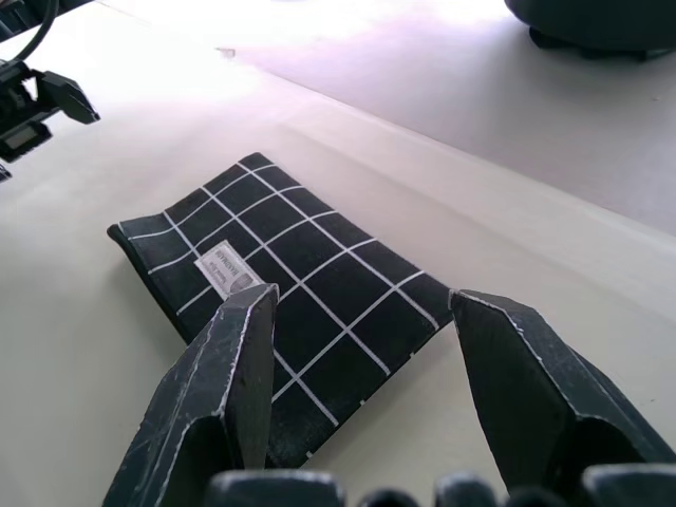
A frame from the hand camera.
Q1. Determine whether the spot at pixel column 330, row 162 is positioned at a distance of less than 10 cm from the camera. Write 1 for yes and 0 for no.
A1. 0

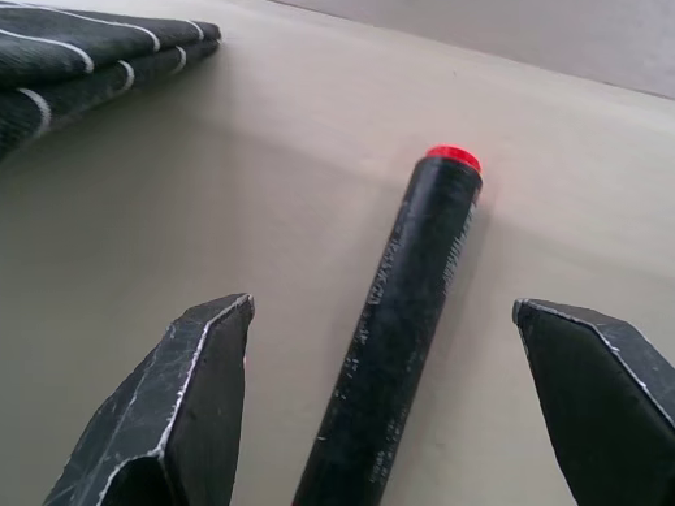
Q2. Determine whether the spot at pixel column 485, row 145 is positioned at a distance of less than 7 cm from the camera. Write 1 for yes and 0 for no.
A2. 0

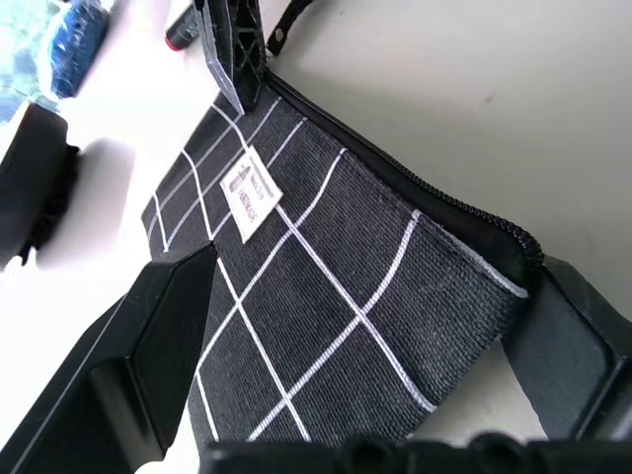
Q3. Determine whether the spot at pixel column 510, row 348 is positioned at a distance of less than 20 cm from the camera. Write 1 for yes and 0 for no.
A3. 1

